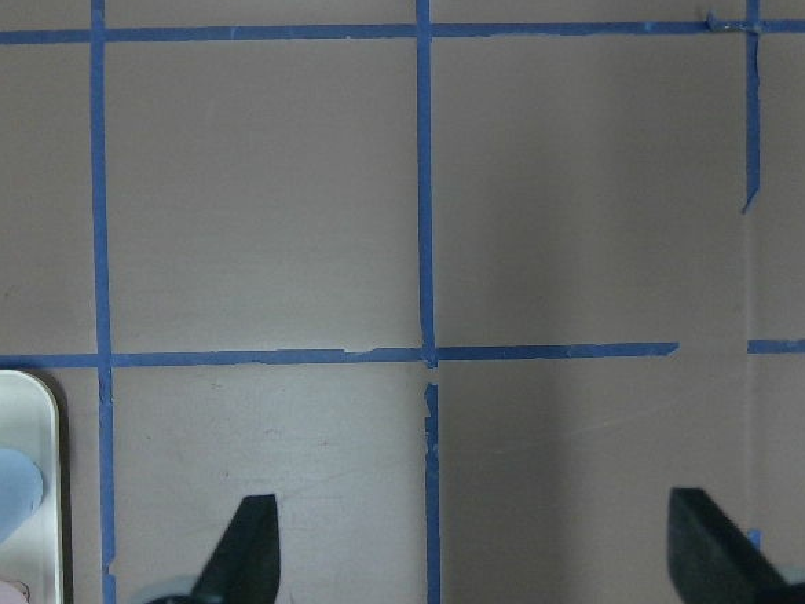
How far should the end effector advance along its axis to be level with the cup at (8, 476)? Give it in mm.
259
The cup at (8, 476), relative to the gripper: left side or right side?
left
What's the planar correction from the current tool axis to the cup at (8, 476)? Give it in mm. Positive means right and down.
[-295, 109]
